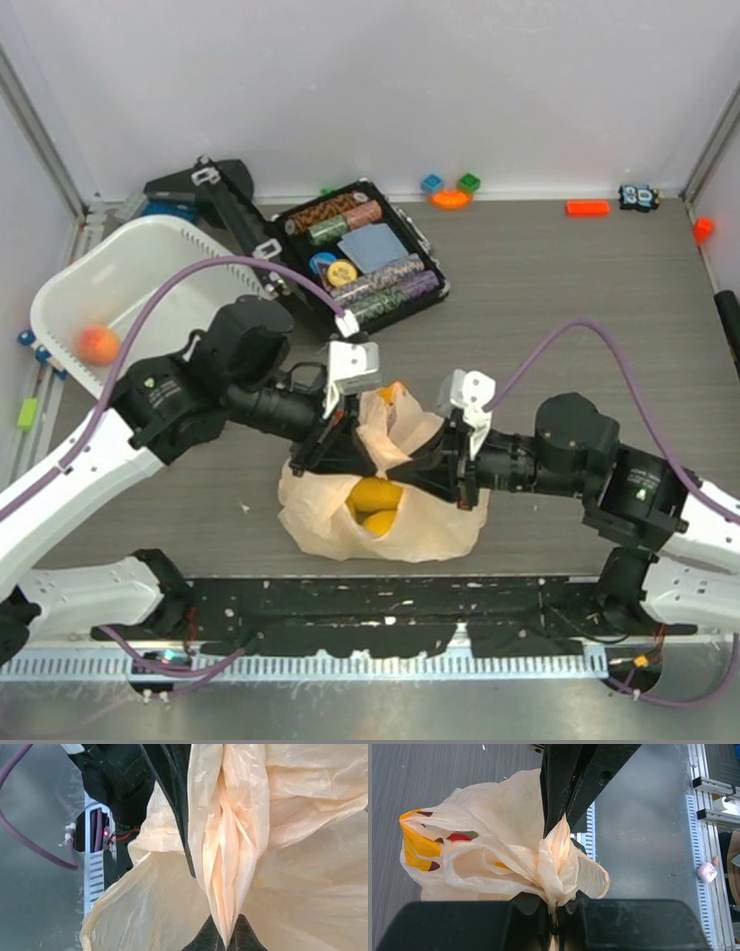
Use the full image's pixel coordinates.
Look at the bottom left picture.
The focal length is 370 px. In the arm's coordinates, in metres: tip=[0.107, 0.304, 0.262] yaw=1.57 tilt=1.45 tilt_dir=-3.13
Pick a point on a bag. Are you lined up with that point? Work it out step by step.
Bag: pixel (347, 894)
Going straight down, the gripper lands at: (225, 919)
Gap right in the image ≈ 0.048 m
Gap up in the image ≈ 0.004 m
Image right, in the arm's axes = (cos(yaw), sin(yaw)) = (cos(1.57), sin(1.57)) = (0.001, 1.000)
Image up, in the arm's axes = (-sin(yaw), cos(yaw)) = (-1.000, 0.001)
Move = gap right * image right + gap up * image up = 0.048 * (0.001, 1.000) + 0.004 * (-1.000, 0.001) = (-0.004, 0.048) m
Target = tip + move = (0.107, 0.304) + (-0.004, 0.048) = (0.103, 0.352) m
Distance to move = sqrt((-0.004)^2 + 0.048^2) = 0.048 m
Lined up (within 0.02 m)? 0.048 >= 0.02, so no
